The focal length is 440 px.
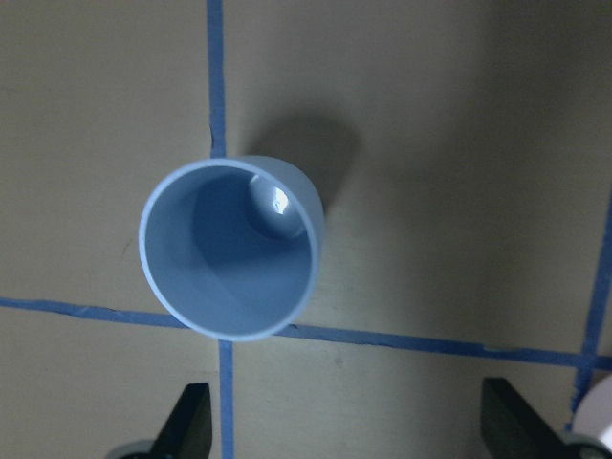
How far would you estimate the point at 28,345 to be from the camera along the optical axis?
0.342 metres

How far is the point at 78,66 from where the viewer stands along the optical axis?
0.283 m

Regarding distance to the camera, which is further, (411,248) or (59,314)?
(59,314)

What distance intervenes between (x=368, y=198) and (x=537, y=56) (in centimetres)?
12.2

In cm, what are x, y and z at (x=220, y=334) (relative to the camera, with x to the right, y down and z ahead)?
(-3.9, 4.6, 19.7)

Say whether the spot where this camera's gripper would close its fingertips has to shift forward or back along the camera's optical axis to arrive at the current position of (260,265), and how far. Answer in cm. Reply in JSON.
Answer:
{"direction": "forward", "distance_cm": 10.5}

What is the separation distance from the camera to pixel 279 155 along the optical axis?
0.279m

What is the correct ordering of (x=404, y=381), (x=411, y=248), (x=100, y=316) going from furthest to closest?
(x=100, y=316) > (x=404, y=381) > (x=411, y=248)

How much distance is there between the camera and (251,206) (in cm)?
28.7

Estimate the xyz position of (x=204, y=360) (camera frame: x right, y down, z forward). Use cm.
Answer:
(-7.6, 9.5, 32.3)

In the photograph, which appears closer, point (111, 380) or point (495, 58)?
point (495, 58)

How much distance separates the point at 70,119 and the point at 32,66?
0.040 metres

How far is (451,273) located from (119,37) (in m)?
0.255

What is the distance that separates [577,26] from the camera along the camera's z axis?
23.9cm

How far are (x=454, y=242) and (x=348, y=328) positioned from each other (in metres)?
0.090

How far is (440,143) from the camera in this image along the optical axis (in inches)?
10.36

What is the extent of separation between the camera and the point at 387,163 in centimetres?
27.0

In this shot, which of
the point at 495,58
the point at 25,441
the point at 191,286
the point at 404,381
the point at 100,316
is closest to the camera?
the point at 191,286

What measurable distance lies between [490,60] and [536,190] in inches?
3.16

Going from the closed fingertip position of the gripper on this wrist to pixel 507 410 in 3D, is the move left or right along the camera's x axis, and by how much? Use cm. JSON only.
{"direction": "right", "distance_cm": 4.4}

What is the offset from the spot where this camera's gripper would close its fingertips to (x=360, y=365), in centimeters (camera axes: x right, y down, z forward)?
(2.4, 3.5, 14.6)

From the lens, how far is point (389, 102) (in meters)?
0.262

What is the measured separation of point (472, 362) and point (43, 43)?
0.347 m

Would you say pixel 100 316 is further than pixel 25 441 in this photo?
No

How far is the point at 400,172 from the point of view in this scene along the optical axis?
270 mm

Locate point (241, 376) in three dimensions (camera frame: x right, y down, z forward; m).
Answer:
(-0.049, 0.105, 0.322)

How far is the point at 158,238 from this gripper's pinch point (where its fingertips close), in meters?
0.108
